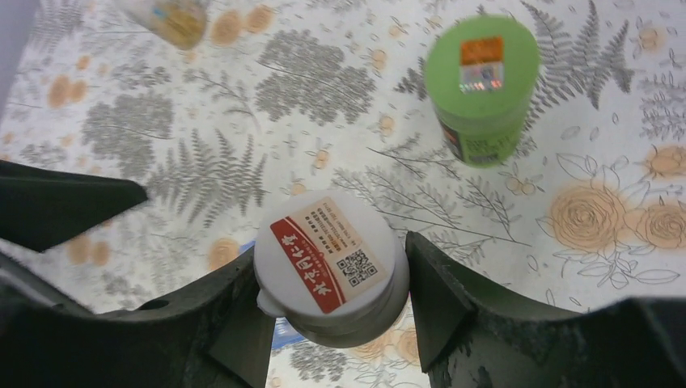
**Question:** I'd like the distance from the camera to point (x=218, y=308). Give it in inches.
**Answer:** Roughly 3.0 in.

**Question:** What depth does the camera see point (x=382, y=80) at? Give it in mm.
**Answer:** It's 289 mm away.

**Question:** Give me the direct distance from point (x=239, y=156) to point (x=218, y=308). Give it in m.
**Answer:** Somewhere around 0.276 m.

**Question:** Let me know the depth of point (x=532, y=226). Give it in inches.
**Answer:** The depth is 9.2 in.

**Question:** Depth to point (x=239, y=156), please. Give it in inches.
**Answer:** That's 13.2 in.

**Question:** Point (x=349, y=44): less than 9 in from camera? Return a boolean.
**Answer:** false

